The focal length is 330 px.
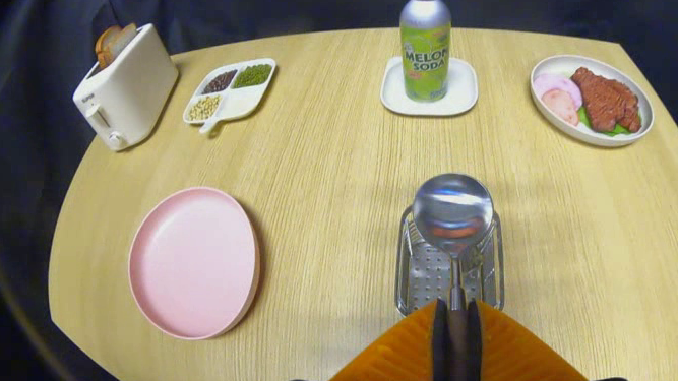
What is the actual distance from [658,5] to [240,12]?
101.4cm

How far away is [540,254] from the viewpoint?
288 millimetres

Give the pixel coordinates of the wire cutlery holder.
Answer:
(441, 280)

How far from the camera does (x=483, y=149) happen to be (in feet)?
1.253

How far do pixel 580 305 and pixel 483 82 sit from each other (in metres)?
0.393

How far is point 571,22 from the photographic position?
520mm

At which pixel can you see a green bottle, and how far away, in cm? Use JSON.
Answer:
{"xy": [424, 45], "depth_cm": 35.4}

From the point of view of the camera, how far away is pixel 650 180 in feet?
0.942

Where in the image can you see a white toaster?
(122, 87)

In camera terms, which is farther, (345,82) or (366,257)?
(345,82)

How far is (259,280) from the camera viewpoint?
0.355m

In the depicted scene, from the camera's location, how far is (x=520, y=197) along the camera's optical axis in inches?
13.04

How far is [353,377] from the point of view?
87 millimetres

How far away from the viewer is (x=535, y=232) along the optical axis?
0.304 metres

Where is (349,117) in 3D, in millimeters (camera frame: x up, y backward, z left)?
(118, -468, -11)

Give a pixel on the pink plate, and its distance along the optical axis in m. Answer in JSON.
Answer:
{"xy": [193, 262], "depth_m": 0.378}

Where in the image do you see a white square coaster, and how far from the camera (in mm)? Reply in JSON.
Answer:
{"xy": [461, 94], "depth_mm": 441}

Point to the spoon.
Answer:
(452,209)

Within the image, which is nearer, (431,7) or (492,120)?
(431,7)

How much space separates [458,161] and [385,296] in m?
0.203

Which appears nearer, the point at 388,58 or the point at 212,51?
the point at 388,58

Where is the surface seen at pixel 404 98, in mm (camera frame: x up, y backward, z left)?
(155, -463, -90)

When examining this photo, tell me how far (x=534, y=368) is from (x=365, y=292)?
0.252 m
